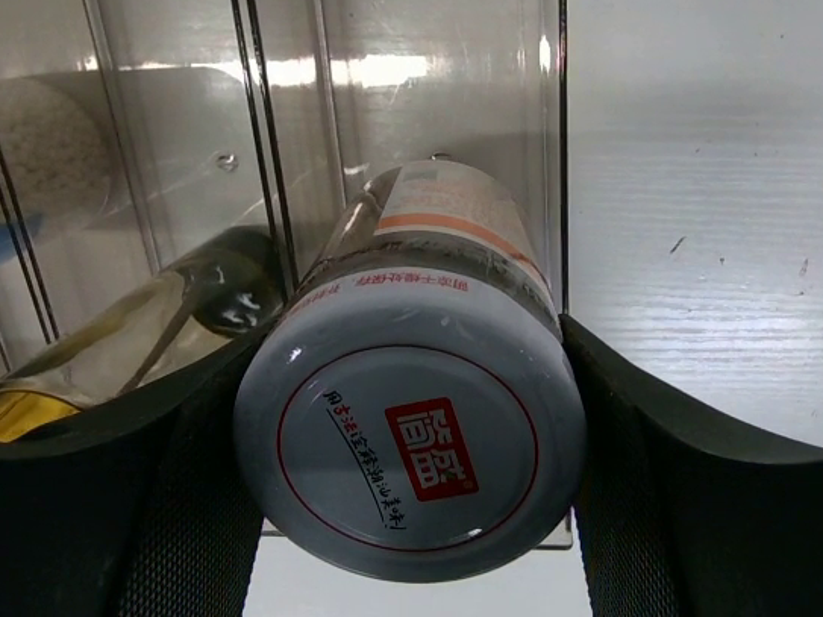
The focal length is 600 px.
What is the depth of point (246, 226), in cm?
22.9
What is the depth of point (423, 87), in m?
0.206
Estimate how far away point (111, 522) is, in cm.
6.7
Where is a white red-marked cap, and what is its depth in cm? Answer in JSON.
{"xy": [411, 420], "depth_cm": 9.7}
